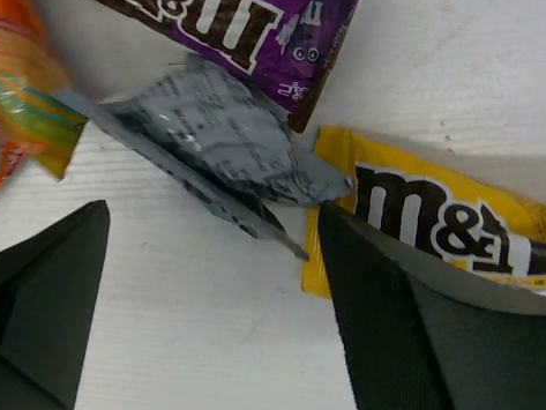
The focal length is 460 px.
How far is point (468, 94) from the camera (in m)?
0.147
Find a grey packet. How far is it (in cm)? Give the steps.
Pixel: (199, 112)
Endpoints: (154, 84), (334, 199)
Span in the image = √((334 - 154)² + (199 - 84)²) = 214 px
Physical span ≈ 7.0 cm
Depth = focal length × physical span / span in the image = 460 × 7.0 / 214 = 15.0 cm
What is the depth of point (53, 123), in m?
0.135
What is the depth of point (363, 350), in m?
0.106
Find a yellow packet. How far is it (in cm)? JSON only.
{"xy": [488, 231], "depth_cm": 12.5}
